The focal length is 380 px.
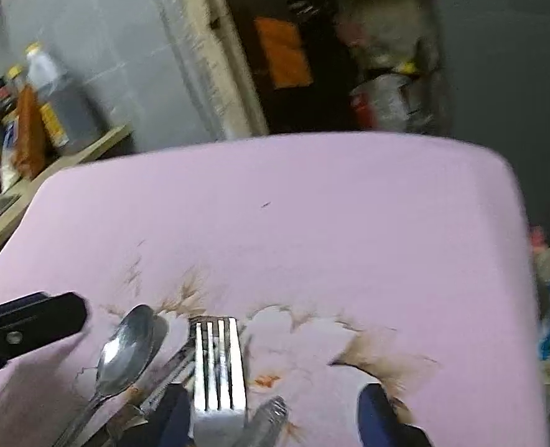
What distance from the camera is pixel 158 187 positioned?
33.3cm

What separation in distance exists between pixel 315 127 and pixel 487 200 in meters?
1.265

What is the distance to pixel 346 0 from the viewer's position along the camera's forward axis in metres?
1.550

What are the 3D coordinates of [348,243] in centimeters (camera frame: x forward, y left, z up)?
(21.8, -4.2, -1.1)

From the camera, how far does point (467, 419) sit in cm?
11.4

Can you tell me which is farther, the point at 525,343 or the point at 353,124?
the point at 353,124

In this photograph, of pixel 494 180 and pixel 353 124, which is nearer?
pixel 494 180

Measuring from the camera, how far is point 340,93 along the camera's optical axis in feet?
4.420

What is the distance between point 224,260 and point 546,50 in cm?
86.8

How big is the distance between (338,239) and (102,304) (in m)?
0.165

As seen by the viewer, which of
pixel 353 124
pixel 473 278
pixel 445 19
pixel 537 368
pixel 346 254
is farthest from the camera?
pixel 353 124

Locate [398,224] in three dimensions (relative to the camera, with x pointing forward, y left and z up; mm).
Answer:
(216, -72, 1)

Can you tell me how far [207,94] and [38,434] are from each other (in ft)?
1.895

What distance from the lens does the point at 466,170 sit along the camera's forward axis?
0.237 meters

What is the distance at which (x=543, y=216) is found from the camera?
2.838 feet

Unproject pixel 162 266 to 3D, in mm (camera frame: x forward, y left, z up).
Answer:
(258, 78, -29)

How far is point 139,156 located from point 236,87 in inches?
12.12

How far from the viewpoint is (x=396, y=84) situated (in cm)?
138.7

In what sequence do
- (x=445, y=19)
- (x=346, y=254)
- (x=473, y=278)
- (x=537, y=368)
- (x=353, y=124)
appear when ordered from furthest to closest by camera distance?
(x=353, y=124)
(x=445, y=19)
(x=346, y=254)
(x=473, y=278)
(x=537, y=368)

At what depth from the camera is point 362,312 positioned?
0.175m

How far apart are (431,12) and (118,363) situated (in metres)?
0.915

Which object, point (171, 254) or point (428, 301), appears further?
point (171, 254)

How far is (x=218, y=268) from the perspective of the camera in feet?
0.784
